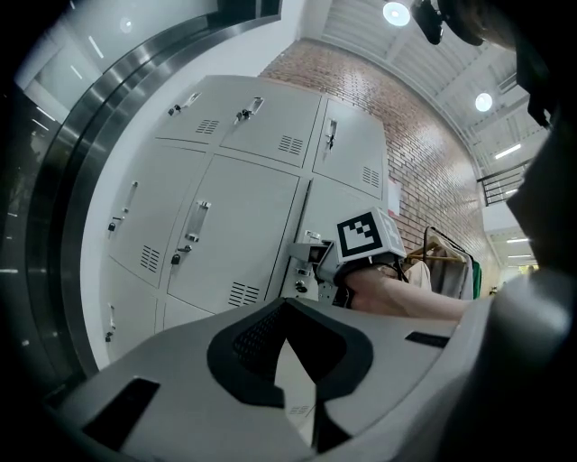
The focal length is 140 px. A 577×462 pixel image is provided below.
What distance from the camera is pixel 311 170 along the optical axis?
37.7 cm

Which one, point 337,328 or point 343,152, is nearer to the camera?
point 337,328

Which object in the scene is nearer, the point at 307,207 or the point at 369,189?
the point at 307,207

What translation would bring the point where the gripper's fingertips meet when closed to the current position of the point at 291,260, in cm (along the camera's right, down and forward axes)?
(0.3, 2.4, 22.1)

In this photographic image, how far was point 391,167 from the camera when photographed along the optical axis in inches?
38.31

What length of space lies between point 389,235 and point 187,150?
1.760 feet

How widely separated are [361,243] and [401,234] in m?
1.109

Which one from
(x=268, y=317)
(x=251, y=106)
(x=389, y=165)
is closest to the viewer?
(x=268, y=317)

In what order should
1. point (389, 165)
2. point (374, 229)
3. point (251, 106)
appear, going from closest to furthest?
point (374, 229) < point (251, 106) < point (389, 165)

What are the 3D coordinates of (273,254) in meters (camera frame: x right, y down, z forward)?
(-0.034, 0.062, 0.331)

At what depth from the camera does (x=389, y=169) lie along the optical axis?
96.5 cm

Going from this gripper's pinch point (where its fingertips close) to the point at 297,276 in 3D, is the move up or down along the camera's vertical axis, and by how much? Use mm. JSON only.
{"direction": "down", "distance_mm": 65}

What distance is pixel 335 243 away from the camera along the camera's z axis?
17.8 centimetres

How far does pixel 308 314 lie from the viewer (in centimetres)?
7.9

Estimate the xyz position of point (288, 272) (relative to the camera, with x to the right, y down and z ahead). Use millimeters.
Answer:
(2, 109, 326)

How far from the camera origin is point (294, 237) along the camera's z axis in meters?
0.345

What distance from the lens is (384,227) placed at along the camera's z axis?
0.473ft

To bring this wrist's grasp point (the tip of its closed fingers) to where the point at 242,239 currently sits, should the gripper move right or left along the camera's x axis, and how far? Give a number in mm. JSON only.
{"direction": "left", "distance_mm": 119}

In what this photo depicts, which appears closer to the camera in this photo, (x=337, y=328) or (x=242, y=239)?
(x=337, y=328)

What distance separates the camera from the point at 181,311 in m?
0.274

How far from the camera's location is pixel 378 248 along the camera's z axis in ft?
0.455

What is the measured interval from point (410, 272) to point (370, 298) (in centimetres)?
78.5

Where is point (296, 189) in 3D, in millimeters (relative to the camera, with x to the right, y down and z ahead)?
(24, -107, 363)

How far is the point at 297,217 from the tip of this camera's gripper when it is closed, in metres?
0.256

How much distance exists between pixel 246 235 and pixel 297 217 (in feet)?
0.455

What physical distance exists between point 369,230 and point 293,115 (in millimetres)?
483

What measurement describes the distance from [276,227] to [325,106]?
1.755ft
